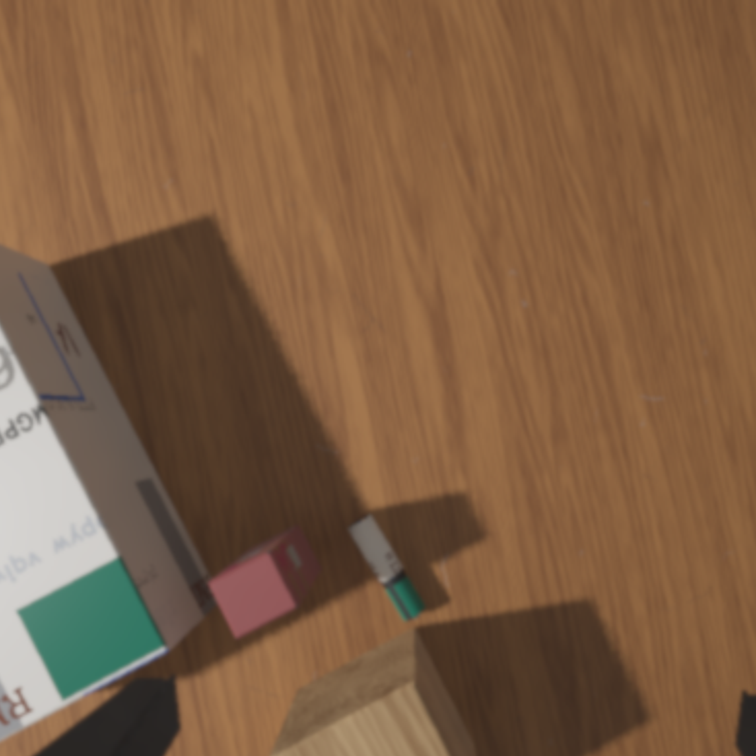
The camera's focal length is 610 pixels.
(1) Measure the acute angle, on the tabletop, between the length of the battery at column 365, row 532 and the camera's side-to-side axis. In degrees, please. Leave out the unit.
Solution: 59
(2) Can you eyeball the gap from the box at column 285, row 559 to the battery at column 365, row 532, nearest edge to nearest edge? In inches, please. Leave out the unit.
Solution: 0.7
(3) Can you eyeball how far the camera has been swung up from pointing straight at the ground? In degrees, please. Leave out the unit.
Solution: 5
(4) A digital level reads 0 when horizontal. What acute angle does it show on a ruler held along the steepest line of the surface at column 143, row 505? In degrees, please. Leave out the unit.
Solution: 90
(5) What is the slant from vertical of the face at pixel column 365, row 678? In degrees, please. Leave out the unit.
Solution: 0
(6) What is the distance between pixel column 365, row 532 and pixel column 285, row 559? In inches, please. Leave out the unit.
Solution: 1.6
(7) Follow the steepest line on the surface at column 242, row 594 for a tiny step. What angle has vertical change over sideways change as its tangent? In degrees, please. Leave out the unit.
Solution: 0
